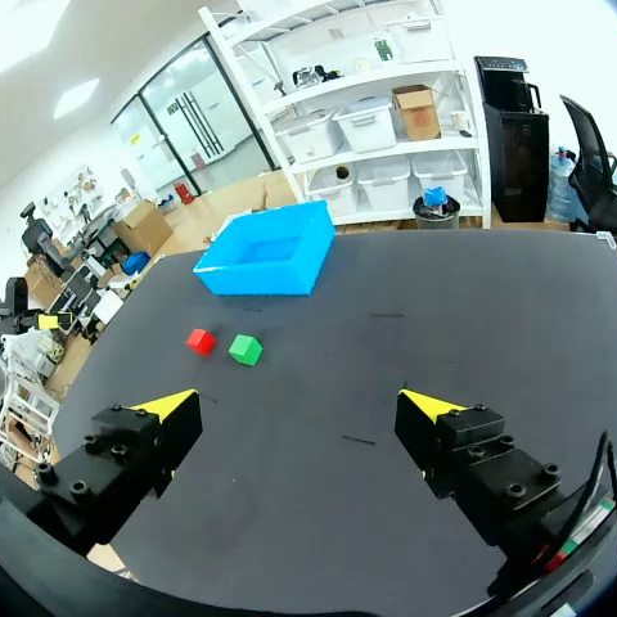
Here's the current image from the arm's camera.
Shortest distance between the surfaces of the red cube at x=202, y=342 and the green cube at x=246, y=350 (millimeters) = 69 mm
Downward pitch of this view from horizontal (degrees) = 43 deg
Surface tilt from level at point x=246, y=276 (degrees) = 89 deg
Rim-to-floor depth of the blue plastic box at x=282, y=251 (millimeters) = 70 mm
